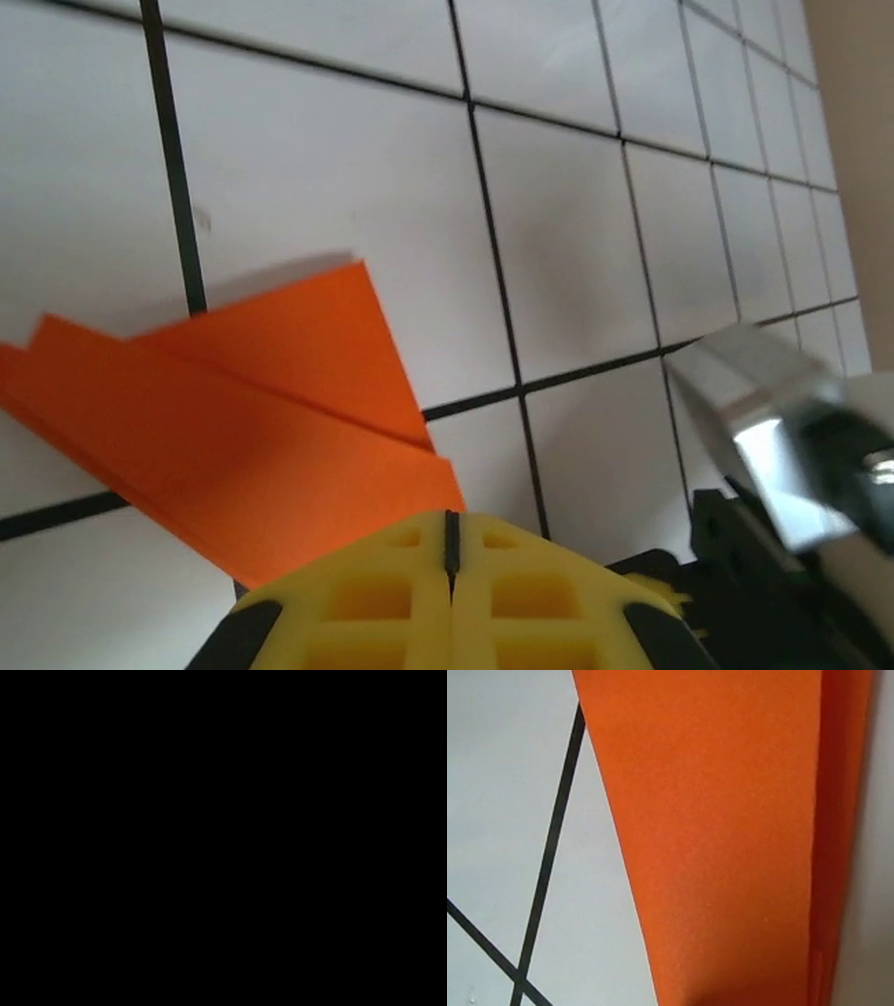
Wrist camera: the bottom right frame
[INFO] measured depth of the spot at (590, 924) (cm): 11
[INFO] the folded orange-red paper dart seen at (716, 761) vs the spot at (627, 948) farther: spot at (627, 948)
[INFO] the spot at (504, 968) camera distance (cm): 14
